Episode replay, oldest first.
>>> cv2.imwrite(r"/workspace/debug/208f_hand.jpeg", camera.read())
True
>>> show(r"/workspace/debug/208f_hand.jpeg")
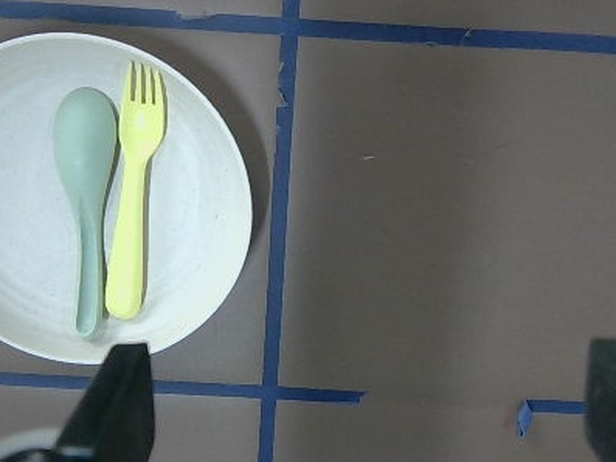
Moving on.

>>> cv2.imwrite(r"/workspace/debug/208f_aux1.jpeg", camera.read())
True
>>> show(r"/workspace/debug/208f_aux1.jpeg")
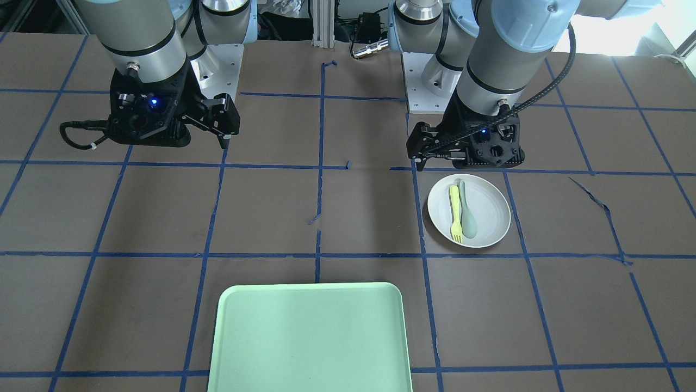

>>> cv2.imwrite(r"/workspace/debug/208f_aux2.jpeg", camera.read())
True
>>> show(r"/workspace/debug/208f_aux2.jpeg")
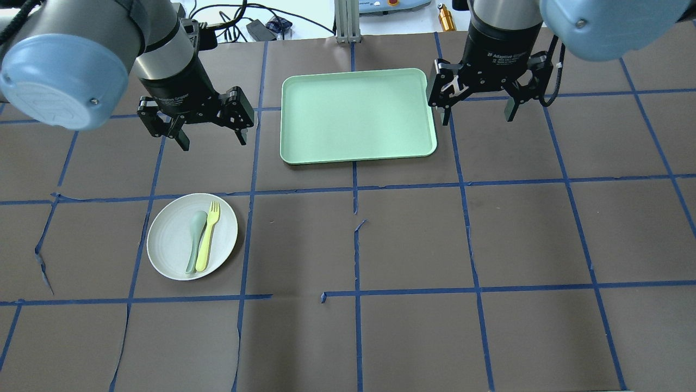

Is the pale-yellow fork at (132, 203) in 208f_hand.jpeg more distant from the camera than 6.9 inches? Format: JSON {"result": true}
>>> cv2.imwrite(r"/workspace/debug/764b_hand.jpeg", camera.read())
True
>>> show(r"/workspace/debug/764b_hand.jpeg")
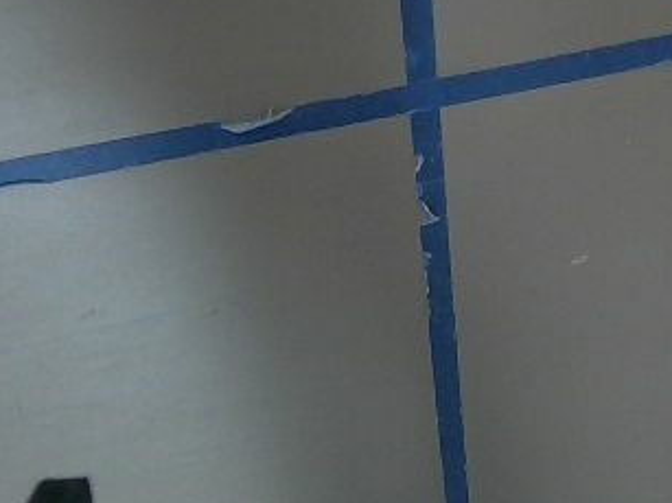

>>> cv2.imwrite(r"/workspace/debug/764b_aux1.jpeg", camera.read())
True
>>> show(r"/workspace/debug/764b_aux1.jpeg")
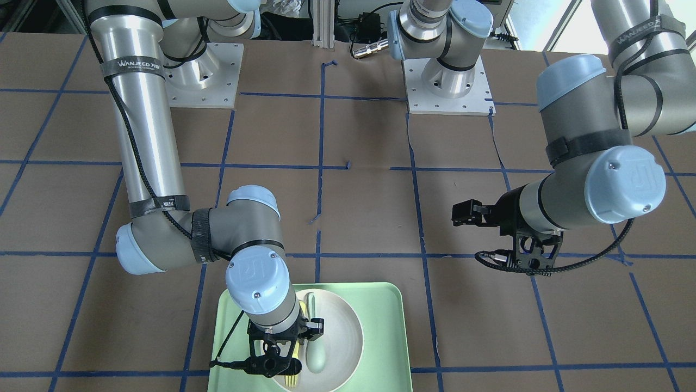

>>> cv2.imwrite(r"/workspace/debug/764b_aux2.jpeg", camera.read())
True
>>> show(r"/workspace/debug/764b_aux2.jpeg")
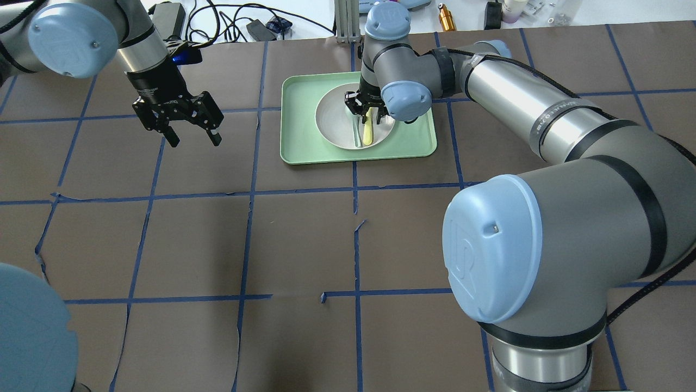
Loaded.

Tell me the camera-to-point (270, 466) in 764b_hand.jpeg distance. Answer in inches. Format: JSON {"result_in": 15.1}
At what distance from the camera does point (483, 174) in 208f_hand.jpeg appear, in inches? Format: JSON {"result_in": 17.0}
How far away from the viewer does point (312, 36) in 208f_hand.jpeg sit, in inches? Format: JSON {"result_in": 15.9}
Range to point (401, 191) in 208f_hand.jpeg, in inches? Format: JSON {"result_in": 17.2}
